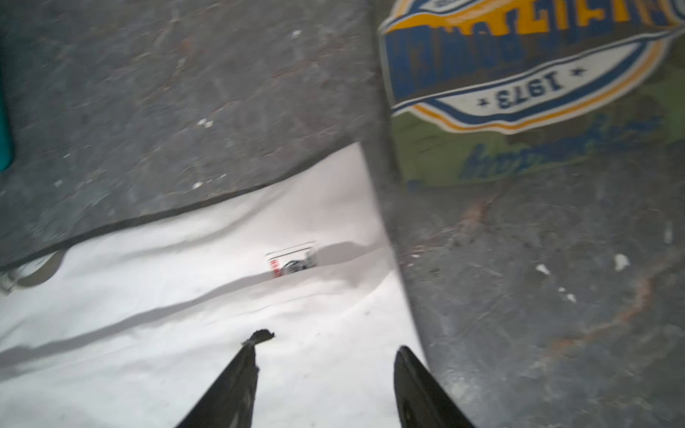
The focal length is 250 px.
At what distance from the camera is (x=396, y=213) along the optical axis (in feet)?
0.630

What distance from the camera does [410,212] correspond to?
191 millimetres

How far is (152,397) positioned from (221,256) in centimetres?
12.6

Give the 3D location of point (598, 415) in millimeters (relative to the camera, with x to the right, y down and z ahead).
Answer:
(169, 124, 173)

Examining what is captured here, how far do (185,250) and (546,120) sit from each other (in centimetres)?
27.3

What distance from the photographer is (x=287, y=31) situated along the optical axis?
0.210 meters

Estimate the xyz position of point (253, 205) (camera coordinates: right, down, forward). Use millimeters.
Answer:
(-76, -6, 202)

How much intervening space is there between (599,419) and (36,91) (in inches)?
21.38

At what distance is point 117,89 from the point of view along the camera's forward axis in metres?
0.223

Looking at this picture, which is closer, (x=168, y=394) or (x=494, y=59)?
(x=494, y=59)

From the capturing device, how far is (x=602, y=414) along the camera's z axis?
173mm

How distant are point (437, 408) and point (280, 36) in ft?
0.827

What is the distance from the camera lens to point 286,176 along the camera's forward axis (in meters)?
0.201

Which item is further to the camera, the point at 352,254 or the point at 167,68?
the point at 167,68

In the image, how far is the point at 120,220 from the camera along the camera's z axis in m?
0.213

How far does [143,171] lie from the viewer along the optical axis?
0.214m

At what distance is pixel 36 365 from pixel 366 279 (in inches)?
12.38

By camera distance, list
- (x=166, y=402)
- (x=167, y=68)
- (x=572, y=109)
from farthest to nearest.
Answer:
(x=167, y=68)
(x=166, y=402)
(x=572, y=109)

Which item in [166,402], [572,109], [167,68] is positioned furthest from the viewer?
[167,68]

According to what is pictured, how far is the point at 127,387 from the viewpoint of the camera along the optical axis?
200 millimetres

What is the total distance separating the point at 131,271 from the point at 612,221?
37.5 cm

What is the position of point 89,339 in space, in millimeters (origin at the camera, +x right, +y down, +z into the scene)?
(-228, 106, 207)

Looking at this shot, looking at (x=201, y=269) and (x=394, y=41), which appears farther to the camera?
(x=201, y=269)
